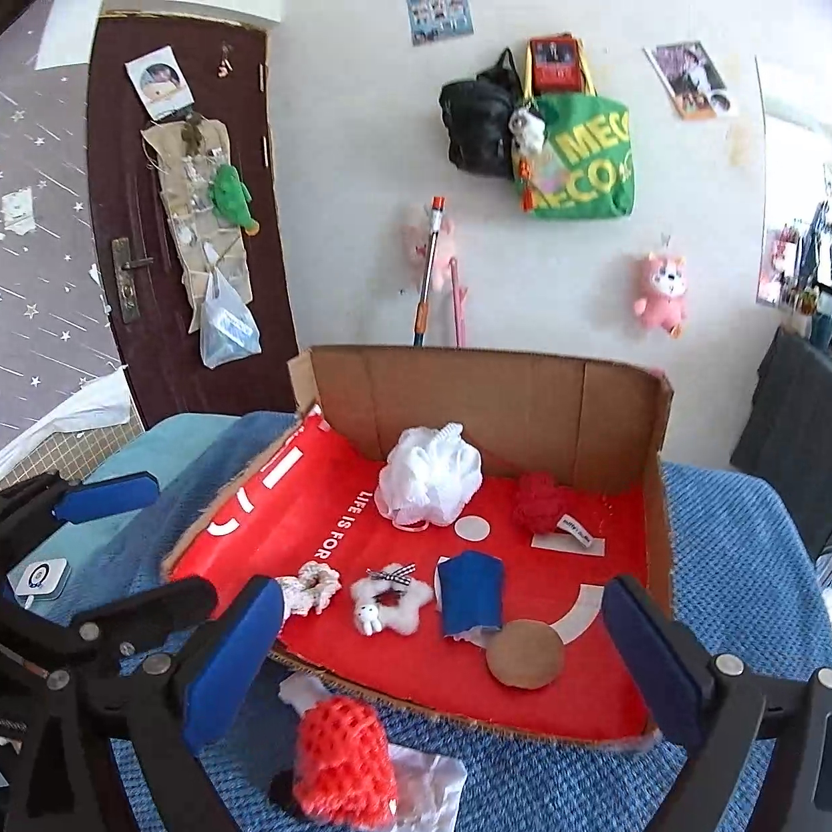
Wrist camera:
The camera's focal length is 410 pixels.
Operator: Can you estimate how wide the pompom at (x=538, y=499) actually is (m)?
Robot: about 0.046 m
Operator: Distance of the pompom at (x=538, y=499) from the lens (m)?
Robot: about 0.357 m
